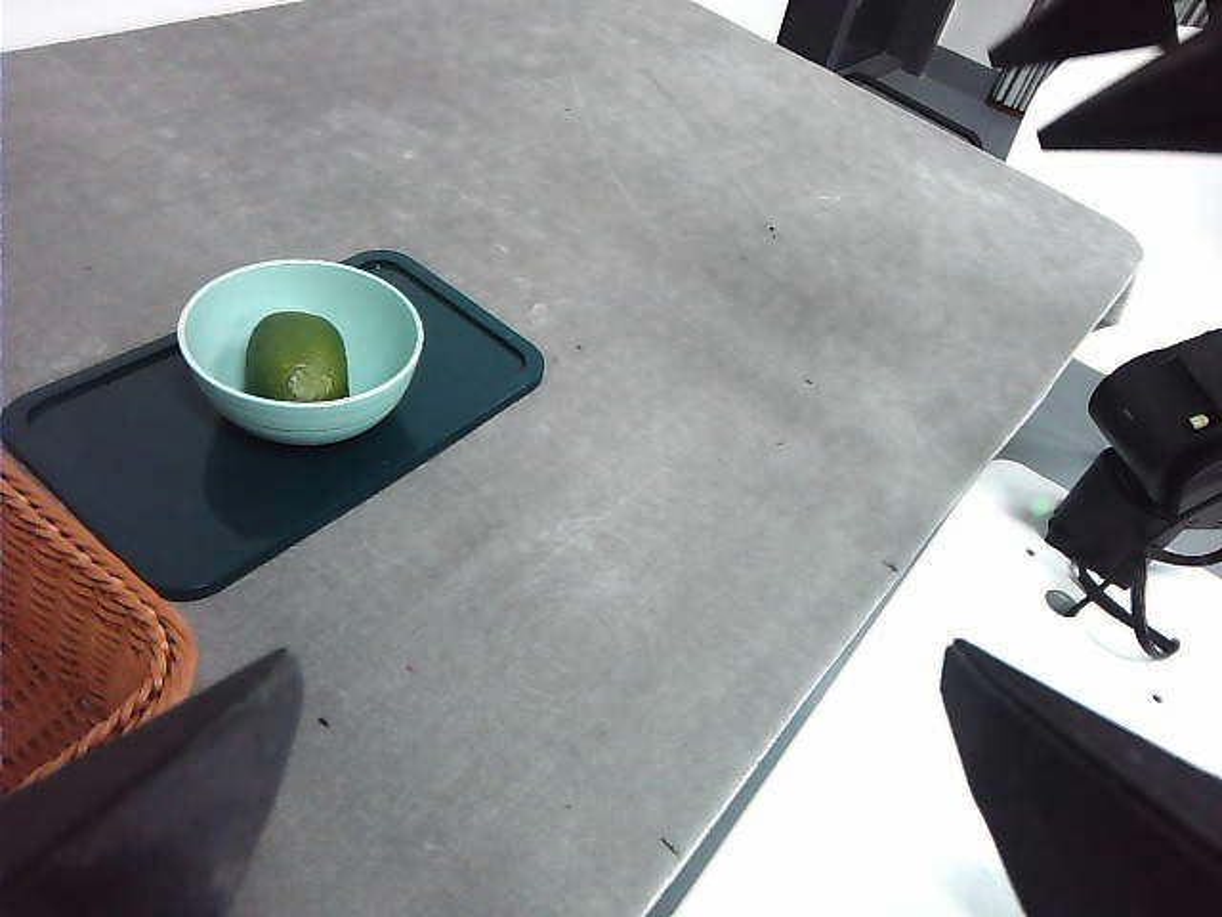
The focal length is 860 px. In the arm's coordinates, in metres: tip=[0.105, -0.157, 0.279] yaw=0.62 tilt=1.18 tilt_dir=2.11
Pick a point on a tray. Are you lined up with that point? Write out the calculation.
Tray: pixel (155, 480)
Where the gripper would land, going straight down: below the picture
Error right in the picture ≈ -0.200 m
Error up in the picture ≈ 0.246 m
Picture right, in the arm's axes = (cos(yaw), sin(yaw)) = (cos(0.62), sin(0.62)) = (0.814, 0.581)
Picture up, in the arm's axes = (-sin(yaw), cos(yaw)) = (-0.581, 0.814)
Move = error right · picture right + error up · picture up = -0.200 · (0.814, 0.581) + 0.246 · (-0.581, 0.814) = (-0.306, 0.084) m
Goal = tip + move = (0.105, -0.157) + (-0.306, 0.084) = (-0.201, -0.073) m
Distance to move = √((-0.306)² + 0.084²) = 0.317 m
Lined up (within 0.02 m)? 0.317 ≥ 0.02, so no
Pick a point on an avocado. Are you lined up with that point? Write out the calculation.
Avocado: pixel (296, 356)
Where the gripper would land, going straight down: below the picture
Error right in the picture ≈ -0.143 m
Error up in the picture ≈ 0.309 m
Picture right, in the arm's axes = (cos(yaw), sin(yaw)) = (cos(0.62), sin(0.62)) = (0.814, 0.581)
Picture up, in the arm's axes = (-sin(yaw), cos(yaw)) = (-0.581, 0.814)
Move = error right · picture right + error up · picture up = -0.143 · (0.814, 0.581) + 0.309 · (-0.581, 0.814) = (-0.296, 0.168) m
Goal = tip + move = (0.105, -0.157) + (-0.296, 0.168) = (-0.191, 0.011) m
Distance to move = √((-0.296)² + 0.168²) = 0.340 m
Lined up (within 0.02 m)? 0.340 ≥ 0.02, so no
